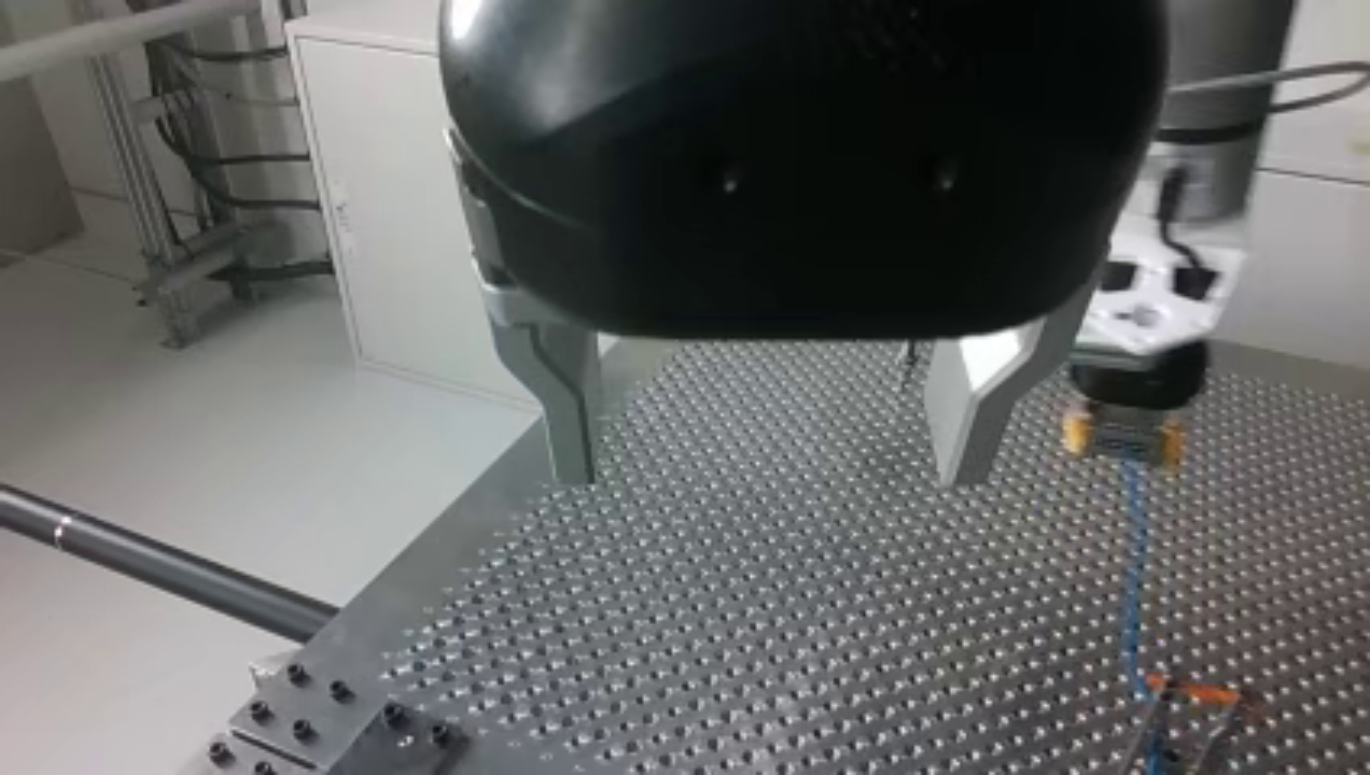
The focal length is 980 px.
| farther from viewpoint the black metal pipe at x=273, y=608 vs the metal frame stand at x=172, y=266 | metal frame stand |
